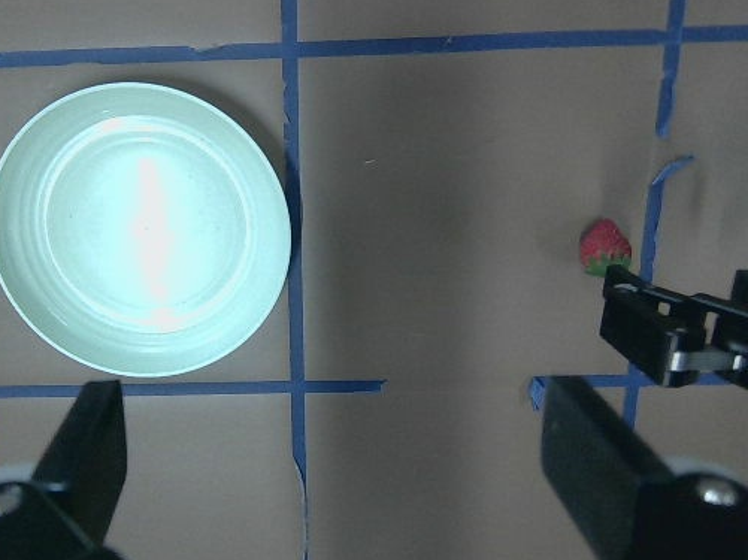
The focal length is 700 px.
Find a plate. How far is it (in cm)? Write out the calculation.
Pixel: (139, 223)
Edges: (29, 121), (246, 338)
Span in pixels = √((246 − 29)² + (338 − 121)²) = 307 px
Physical span ≈ 19.9 cm
Depth = focal length × physical span ÷ span in pixels = 700 × 19.9 ÷ 307 = 45.4 cm
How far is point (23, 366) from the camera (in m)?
0.508
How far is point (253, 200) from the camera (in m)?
0.459
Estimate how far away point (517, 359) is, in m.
0.496
